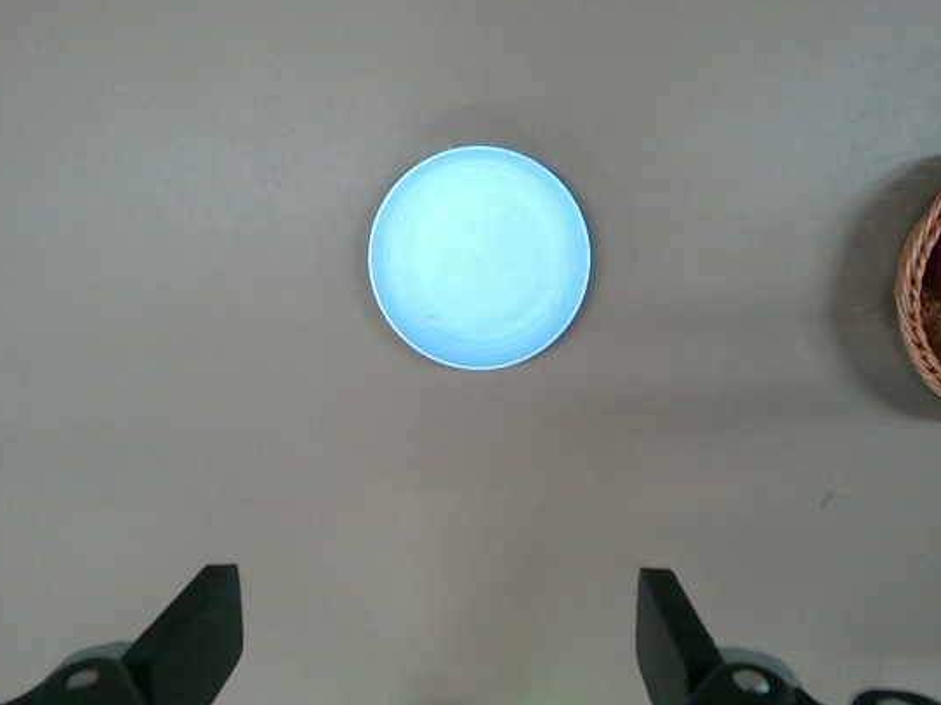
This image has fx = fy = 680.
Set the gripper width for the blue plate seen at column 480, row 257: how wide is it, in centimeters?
It's about 20.2 centimeters across.
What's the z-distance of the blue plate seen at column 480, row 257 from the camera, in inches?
24.5 inches, roughly.
